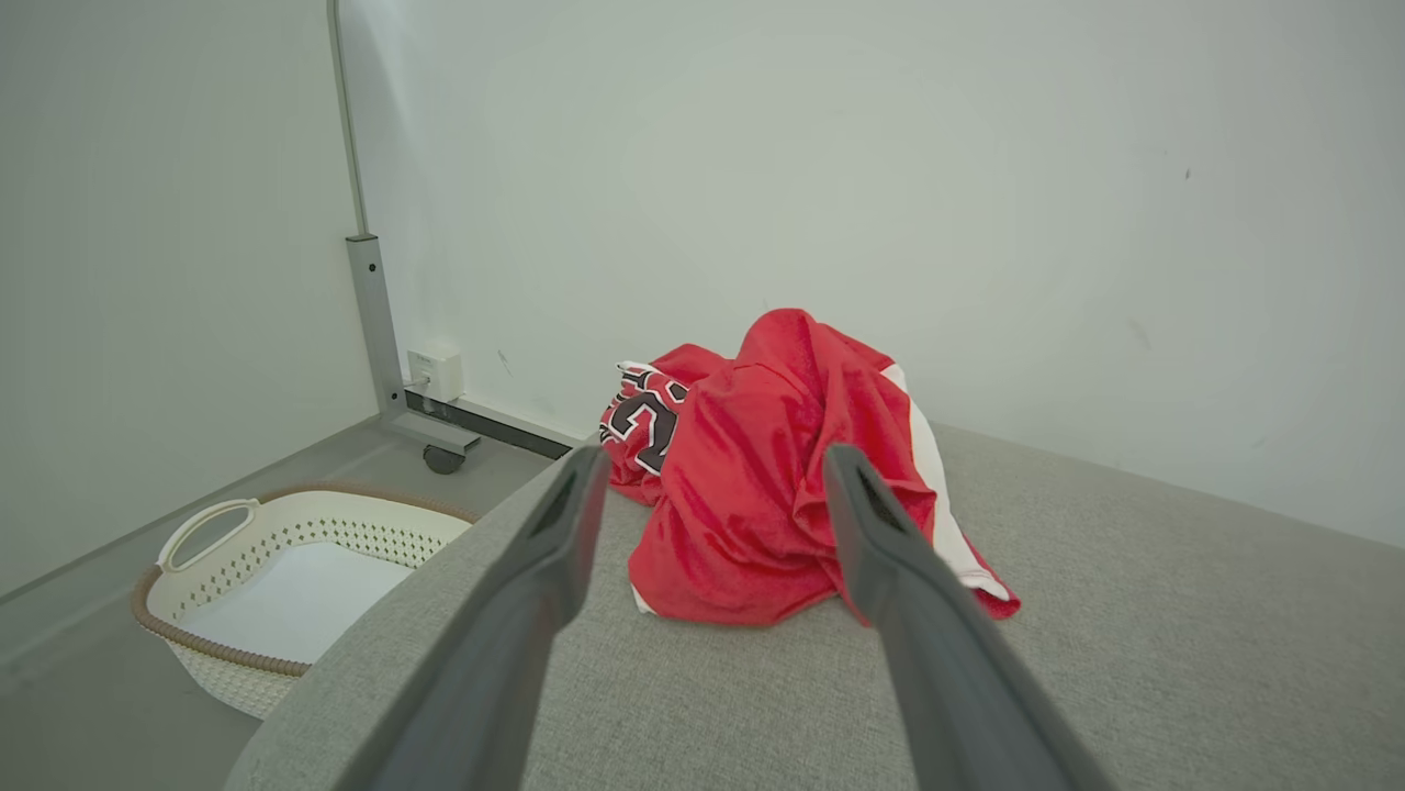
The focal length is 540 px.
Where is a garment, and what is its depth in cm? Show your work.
Pixel: (719, 426)
Endpoints: (803, 311), (812, 603)
Size in pixels = sqrt((812 - 803)^2 + (603 - 311)^2) = 292 px
Physical size: about 15.8 cm
Depth = focal length * physical size / size in pixels = 540 * 15.8 / 292 = 29.2 cm
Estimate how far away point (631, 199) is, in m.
0.741
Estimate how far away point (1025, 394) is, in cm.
64.0
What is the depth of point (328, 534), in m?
0.681
